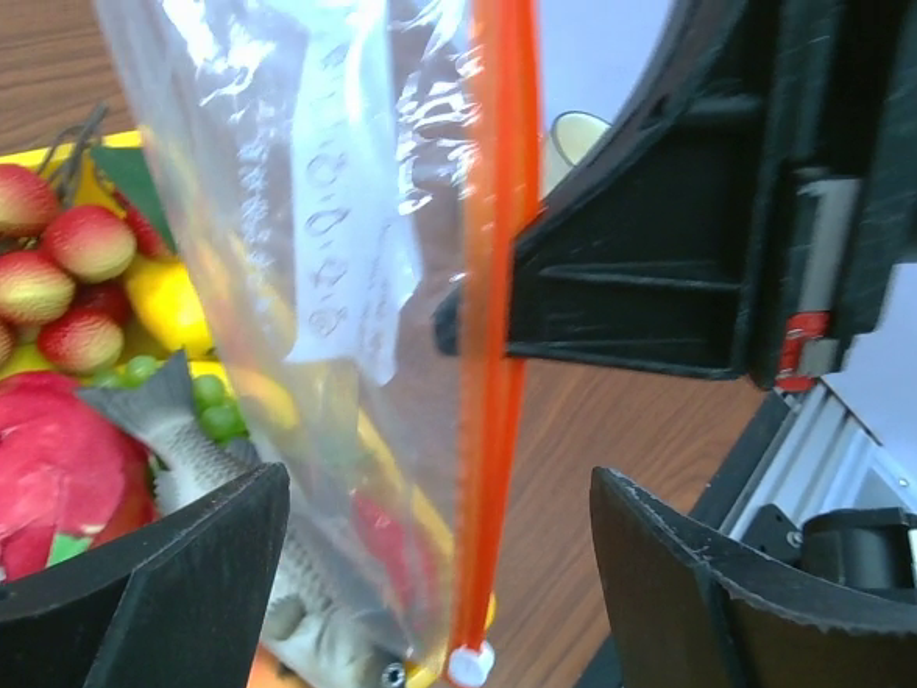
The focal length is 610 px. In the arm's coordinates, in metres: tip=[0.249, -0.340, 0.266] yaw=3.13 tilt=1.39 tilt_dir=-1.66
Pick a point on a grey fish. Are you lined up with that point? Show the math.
Grey fish: pixel (311, 632)
Spot straight below the gripper: (326, 592)
Offset right in the picture: about -0.004 m
Offset up in the picture: about -0.016 m
Picture right, in the arm's axes = (cos(yaw), sin(yaw)) = (cos(3.13), sin(3.13)) = (-1.000, 0.012)
Picture up, in the arm's axes = (-sin(yaw), cos(yaw)) = (-0.012, -1.000)
Move = offset right * picture right + offset up * picture up = -0.004 * (-1.000, 0.012) + (-0.016) * (-0.012, -1.000) = (0.004, 0.016) m
Goal = tip + move = (0.249, -0.340) + (0.004, 0.016) = (0.253, -0.324) m
Length of the move = sqrt(0.004^2 + 0.016^2) = 0.016 m
Lined up (within 0.02 m)? 0.016 < 0.02, so yes
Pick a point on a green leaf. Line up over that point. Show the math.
Green leaf: pixel (123, 164)
Spot straight below the gripper: (326, 592)
Offset right in the picture: about -0.134 m
Offset up in the picture: about 0.211 m
Picture right, in the arm's axes = (cos(yaw), sin(yaw)) = (cos(3.13), sin(3.13)) = (-1.000, 0.012)
Picture up, in the arm's axes = (-sin(yaw), cos(yaw)) = (-0.012, -1.000)
Move = offset right * picture right + offset up * picture up = -0.134 * (-1.000, 0.012) + 0.211 * (-0.012, -1.000) = (0.131, -0.213) m
Goal = tip + move = (0.249, -0.340) + (0.131, -0.213) = (0.380, -0.553) m
Length of the move = sqrt(0.131^2 + (-0.213)^2) = 0.250 m
Lined up before the move (within 0.02 m)? 0.250 >= 0.02, so no
